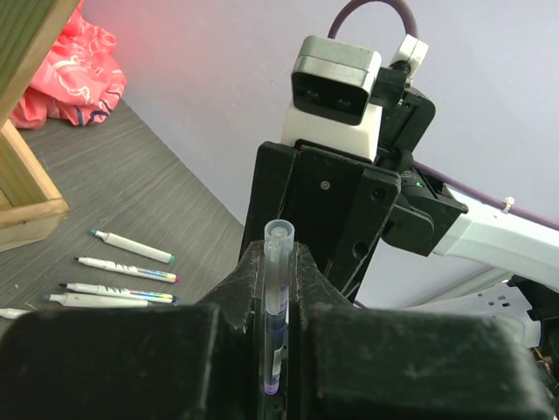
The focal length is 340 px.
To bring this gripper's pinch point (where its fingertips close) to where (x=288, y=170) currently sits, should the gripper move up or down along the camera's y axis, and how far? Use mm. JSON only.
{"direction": "up", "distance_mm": 40}

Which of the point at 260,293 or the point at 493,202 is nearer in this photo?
the point at 260,293

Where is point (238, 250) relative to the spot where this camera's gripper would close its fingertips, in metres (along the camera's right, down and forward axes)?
(-0.071, 0.054, 0.464)

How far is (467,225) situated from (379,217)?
156 mm

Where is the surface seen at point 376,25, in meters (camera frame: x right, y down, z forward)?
(0.158, -0.301, 0.552)

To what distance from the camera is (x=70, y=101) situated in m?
0.40

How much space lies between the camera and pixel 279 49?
1.926 feet

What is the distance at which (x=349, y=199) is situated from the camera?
0.20m

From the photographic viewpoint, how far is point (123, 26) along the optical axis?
0.61m

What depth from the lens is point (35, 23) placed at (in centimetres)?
25.9

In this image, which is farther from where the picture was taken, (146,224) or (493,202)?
(146,224)

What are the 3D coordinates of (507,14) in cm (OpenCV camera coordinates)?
(34.7, -29.9, 51.6)

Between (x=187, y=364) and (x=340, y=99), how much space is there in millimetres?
166

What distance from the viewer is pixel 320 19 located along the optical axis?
55.9cm

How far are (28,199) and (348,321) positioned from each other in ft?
1.26

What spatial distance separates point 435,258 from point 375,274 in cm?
13.2

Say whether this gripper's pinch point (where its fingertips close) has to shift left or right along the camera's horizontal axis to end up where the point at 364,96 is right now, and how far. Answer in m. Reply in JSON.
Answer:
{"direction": "right", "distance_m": 0.044}

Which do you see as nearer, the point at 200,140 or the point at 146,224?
the point at 146,224

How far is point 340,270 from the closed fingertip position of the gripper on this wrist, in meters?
0.06

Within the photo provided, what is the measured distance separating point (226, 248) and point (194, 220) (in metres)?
0.07

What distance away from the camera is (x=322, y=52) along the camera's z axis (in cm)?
17.0

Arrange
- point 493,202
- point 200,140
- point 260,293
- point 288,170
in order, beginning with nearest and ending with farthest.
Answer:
point 260,293, point 288,170, point 493,202, point 200,140

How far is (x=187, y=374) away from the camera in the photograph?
32 mm

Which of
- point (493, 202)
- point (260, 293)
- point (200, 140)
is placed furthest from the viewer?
point (200, 140)

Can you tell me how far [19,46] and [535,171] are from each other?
748 mm

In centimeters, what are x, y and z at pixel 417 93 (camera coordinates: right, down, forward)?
(10.0, -8.5, 24.7)

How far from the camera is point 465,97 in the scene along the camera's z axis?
576mm
